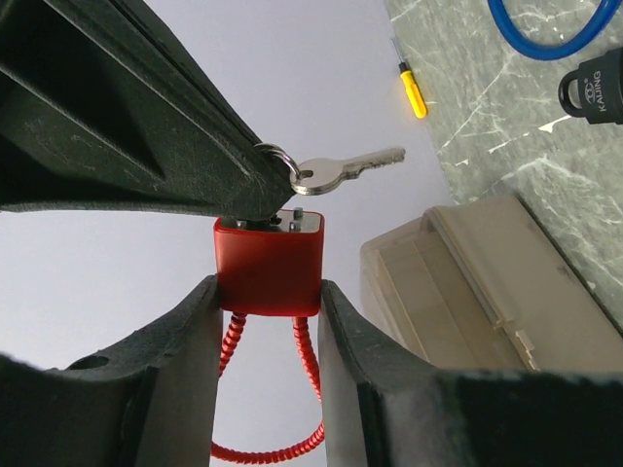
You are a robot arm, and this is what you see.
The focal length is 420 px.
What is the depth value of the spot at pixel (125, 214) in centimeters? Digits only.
65.1
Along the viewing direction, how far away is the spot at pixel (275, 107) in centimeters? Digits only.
71.9
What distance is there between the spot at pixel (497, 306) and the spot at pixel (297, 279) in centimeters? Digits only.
38.4
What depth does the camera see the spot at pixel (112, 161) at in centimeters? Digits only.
11.6
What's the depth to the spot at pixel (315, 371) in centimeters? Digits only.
14.6
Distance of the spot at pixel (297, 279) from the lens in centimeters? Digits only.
13.1
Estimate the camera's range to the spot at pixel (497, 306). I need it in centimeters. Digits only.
45.2
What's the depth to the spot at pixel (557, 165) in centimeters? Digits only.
45.5
